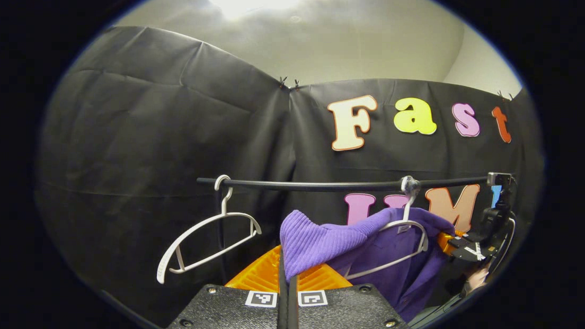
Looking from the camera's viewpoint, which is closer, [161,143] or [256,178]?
[161,143]

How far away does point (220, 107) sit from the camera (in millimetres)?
558

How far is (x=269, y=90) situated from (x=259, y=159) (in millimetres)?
457

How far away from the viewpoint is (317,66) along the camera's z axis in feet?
3.41

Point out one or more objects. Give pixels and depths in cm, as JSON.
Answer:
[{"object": "black rail", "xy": [342, 186], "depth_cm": 27.6}]

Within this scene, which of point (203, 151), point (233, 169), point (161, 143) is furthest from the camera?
point (233, 169)

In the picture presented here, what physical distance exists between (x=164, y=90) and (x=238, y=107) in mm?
325

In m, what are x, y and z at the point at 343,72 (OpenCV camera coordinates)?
(0.348, -0.702, 0.952)

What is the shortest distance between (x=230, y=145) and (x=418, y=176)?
0.80m

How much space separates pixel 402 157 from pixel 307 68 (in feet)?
3.10

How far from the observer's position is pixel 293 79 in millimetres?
1085

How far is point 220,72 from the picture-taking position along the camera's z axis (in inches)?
21.91

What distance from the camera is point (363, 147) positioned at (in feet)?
2.50

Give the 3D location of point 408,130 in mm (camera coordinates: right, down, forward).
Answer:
(559, -188, 661)

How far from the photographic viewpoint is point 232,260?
52.6 centimetres

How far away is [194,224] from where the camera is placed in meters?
0.43

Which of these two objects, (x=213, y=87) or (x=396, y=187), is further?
(x=213, y=87)

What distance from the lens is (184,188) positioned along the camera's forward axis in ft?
1.36
